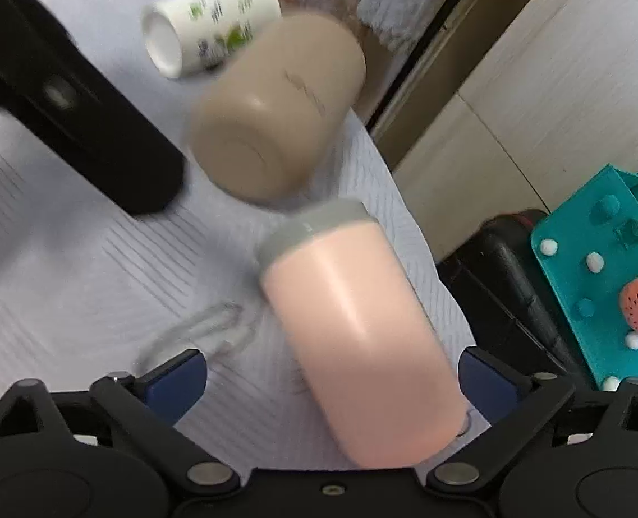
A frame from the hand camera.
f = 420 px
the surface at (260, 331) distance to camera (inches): 8.1
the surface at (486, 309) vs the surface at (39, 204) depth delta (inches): 16.9
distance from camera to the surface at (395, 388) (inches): 6.4
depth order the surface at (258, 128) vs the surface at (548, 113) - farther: surface at (548, 113)
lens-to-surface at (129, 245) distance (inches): 7.9
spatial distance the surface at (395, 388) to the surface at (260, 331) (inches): 3.0
